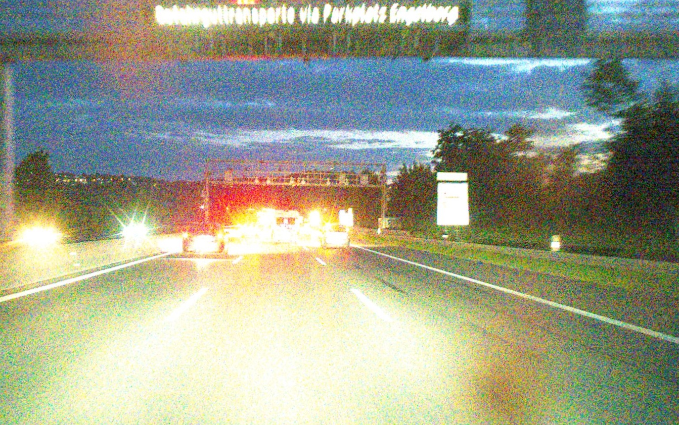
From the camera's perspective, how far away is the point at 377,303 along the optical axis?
15309 millimetres

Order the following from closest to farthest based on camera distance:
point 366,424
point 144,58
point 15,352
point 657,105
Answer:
point 366,424 → point 15,352 → point 144,58 → point 657,105

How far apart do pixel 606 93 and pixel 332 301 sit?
860 inches

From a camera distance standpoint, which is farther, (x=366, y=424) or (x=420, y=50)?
(x=420, y=50)

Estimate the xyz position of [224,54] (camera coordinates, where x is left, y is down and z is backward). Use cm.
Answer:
(325, -423, -2240)

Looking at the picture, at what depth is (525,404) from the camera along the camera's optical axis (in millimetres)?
6900

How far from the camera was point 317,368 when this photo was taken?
27.6 feet

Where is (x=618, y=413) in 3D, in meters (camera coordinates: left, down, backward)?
(-2.29, 1.58, -6.70)

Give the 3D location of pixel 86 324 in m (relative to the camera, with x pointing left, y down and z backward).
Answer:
(3.69, 1.56, -11.45)

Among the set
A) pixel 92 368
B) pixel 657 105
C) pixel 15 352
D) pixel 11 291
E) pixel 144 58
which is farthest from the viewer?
pixel 657 105

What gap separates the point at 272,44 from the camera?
73.9 feet

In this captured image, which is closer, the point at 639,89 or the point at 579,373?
the point at 579,373

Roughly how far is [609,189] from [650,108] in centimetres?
491

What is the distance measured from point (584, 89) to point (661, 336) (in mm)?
25603

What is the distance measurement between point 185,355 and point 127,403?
2.55 metres

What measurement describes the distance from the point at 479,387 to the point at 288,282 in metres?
13.0

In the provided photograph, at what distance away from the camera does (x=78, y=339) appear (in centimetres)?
1004

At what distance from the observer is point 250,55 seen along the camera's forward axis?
22316mm

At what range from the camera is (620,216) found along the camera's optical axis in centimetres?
3454

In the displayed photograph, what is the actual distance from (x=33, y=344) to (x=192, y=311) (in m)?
3.93

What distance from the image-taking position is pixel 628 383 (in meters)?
7.98

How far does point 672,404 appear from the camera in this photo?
7.13 metres
